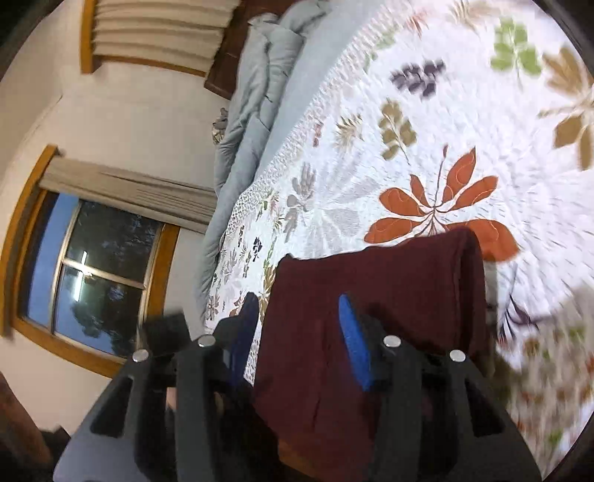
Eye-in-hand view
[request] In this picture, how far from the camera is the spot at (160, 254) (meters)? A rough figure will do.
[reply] The depth is 1.69 meters.
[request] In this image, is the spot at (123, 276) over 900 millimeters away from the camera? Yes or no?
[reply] yes
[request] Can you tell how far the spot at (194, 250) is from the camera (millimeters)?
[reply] Somewhere near 1812 millimeters.
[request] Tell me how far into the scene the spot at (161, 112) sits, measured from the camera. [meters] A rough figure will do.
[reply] Around 1.75 meters.
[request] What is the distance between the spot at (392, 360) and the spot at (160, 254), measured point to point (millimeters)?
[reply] The distance is about 2016 millimeters.
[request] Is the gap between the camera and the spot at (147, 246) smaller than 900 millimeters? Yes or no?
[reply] no
